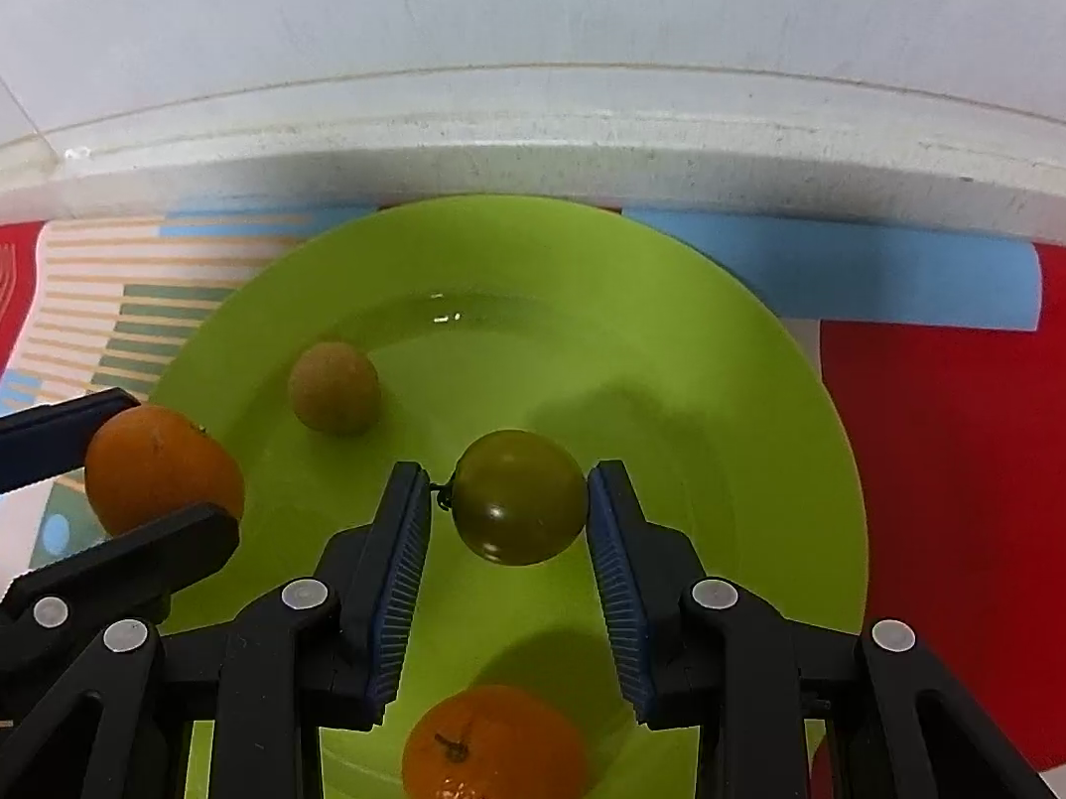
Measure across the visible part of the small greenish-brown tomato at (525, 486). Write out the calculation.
Physical span ≈ 2.8 cm
Opposite edges: (481, 558), (554, 441)
Span in the image = √((554 - 481)² + (558 - 441)²) = 138 px
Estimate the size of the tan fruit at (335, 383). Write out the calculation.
Physical span ≈ 2.8 cm
Opposite edges: (335, 340), (335, 437)
Span in the image = 437 - 340 = 97 px
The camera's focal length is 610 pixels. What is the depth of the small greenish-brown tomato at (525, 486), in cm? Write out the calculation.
Depth = focal length × physical span / span in the image = 610 × 2.8 / 138 = 12.4 cm
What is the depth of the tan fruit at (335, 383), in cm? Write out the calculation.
Depth = focal length × physical span / span in the image = 610 × 2.8 / 97 = 17.6 cm
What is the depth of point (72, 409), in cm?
12.1
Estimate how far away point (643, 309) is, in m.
0.175
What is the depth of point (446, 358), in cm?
18.7
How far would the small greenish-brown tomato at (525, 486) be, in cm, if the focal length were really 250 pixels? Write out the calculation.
Depth = focal length × physical span / span in the image = 250 × 2.8 / 138 = 5.1 cm
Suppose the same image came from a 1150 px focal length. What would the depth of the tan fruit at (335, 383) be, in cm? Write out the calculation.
Depth = focal length × physical span / span in the image = 1150 × 2.8 / 97 = 33.2 cm
